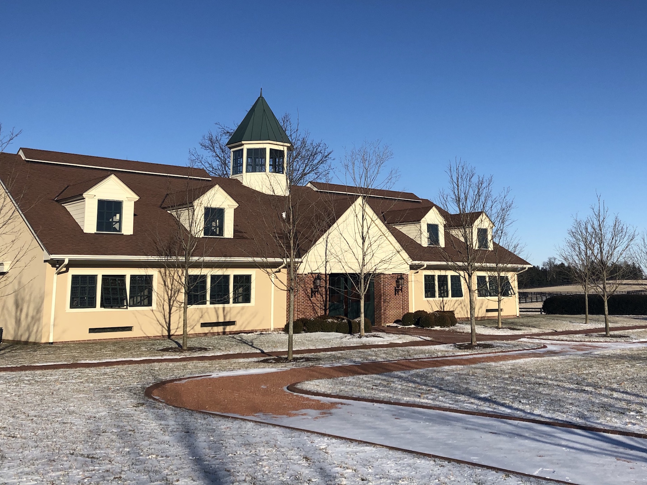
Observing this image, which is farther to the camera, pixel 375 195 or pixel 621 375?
pixel 375 195

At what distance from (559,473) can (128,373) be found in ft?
35.1

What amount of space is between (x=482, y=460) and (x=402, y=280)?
22.2 metres

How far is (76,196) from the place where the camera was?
22.4 m

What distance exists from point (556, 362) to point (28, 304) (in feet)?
58.5

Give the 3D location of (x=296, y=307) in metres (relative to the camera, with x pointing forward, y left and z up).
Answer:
(25.88, 1.19, -2.84)

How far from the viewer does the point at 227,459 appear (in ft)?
22.1

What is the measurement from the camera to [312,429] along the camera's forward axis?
8436 mm

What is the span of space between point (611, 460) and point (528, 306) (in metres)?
51.1

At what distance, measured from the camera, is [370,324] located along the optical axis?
81.5 ft

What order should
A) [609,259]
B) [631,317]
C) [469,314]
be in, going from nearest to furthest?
[609,259] → [469,314] → [631,317]

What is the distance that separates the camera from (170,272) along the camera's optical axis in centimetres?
2295

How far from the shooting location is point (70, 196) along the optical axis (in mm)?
23092

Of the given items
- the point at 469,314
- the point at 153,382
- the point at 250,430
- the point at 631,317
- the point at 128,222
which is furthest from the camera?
the point at 631,317

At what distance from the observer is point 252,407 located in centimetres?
1035

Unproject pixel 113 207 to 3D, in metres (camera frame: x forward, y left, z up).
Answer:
(22.88, 8.20, 1.37)

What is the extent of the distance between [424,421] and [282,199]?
22.4m

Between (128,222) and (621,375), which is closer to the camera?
(621,375)

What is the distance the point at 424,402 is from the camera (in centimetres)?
1082

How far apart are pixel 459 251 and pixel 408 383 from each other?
1203 centimetres

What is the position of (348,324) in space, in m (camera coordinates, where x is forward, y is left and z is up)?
(24.72, -1.05, -3.43)

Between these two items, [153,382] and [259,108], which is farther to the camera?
[259,108]

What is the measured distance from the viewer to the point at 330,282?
91.9ft
